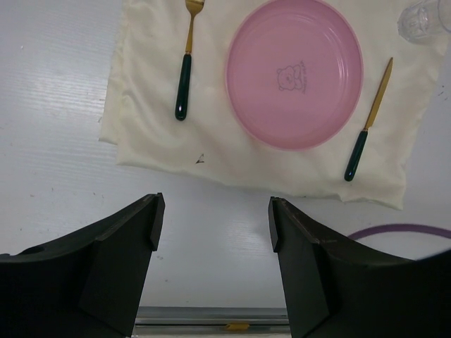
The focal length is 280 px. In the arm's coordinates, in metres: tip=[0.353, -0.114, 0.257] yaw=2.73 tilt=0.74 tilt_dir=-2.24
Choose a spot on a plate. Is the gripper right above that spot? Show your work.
Plate: pixel (294, 74)
Where the gripper would land: (183, 156)
Offset right in the picture: about 0.158 m
Offset up in the picture: about 0.111 m
Picture right, in the arm's axes = (cos(yaw), sin(yaw)) = (cos(2.73), sin(2.73)) = (-0.916, 0.400)
Picture up, in the arm's axes = (-sin(yaw), cos(yaw)) = (-0.400, -0.916)
Move = offset right * picture right + offset up * picture up = 0.158 * (-0.916, 0.400) + 0.111 * (-0.400, -0.916) = (-0.189, -0.038) m
New position = tip + move = (0.353, -0.114) + (-0.189, -0.038) = (0.164, -0.152) m
Distance to move = sqrt((-0.189)^2 + (-0.038)^2) = 0.193 m
Lined up (within 0.02 m)? 0.193 >= 0.02, so no
